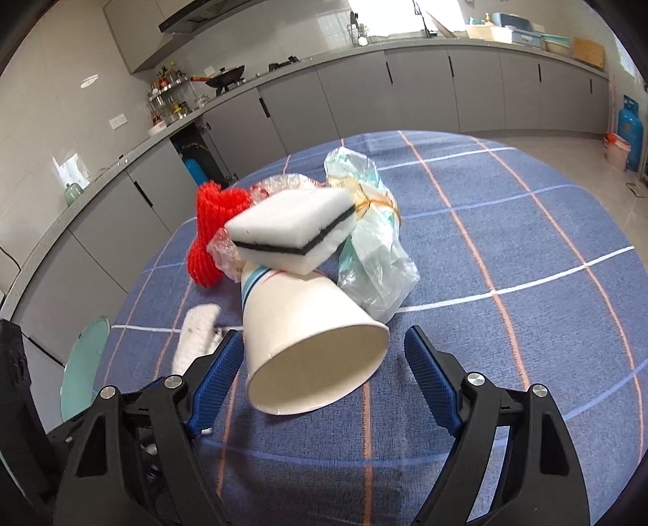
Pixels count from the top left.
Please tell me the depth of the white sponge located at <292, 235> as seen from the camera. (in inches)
about 4.4in
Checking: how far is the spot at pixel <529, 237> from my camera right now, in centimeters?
about 14.3cm
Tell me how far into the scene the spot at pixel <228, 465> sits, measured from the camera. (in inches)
about 4.3in
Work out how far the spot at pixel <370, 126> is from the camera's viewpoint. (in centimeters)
about 141.9cm
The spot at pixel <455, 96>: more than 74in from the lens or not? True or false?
false
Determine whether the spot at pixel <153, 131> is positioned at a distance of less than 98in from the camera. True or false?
true
